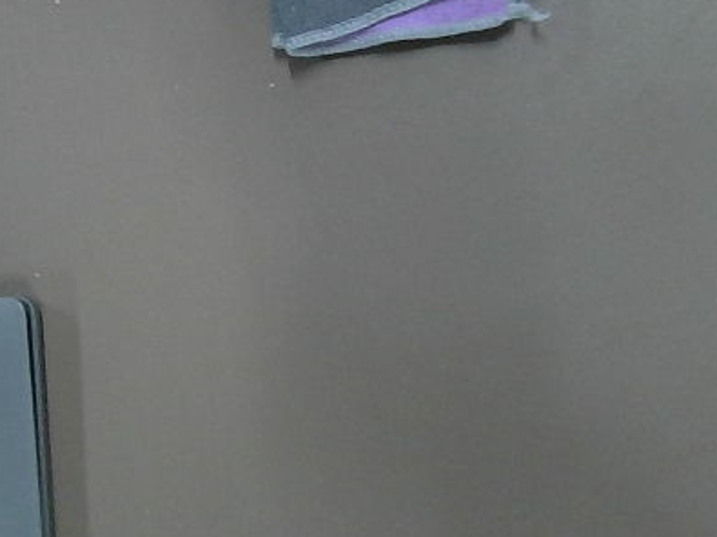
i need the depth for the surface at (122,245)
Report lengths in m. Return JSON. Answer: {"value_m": 0.410}
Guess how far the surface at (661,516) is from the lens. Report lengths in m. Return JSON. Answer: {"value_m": 0.355}
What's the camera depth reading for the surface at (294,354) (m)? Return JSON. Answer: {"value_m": 0.389}
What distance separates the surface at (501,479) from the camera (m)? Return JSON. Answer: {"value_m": 0.369}
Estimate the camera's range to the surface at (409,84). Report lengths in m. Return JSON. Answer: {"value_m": 0.380}
